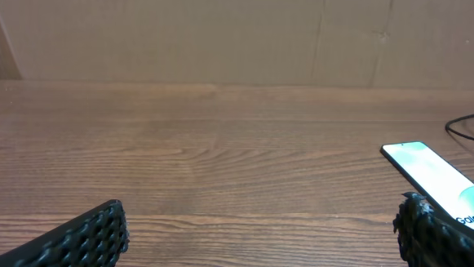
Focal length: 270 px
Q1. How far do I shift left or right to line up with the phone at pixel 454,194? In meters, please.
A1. My estimate is 0.247 metres right.

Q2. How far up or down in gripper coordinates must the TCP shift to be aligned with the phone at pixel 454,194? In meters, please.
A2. Shift 0.153 metres down.

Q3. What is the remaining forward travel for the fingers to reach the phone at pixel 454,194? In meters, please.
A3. 0.181 metres more.

